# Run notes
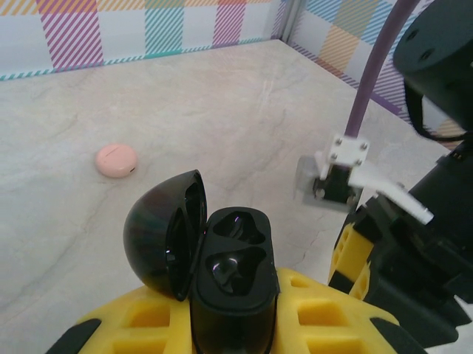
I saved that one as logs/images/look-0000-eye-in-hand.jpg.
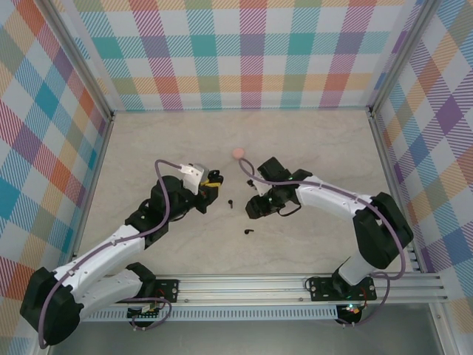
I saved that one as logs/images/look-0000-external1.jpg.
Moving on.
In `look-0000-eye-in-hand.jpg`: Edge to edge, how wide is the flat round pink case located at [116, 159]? 4.9cm
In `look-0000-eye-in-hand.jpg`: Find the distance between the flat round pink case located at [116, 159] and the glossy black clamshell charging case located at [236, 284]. 31.9cm
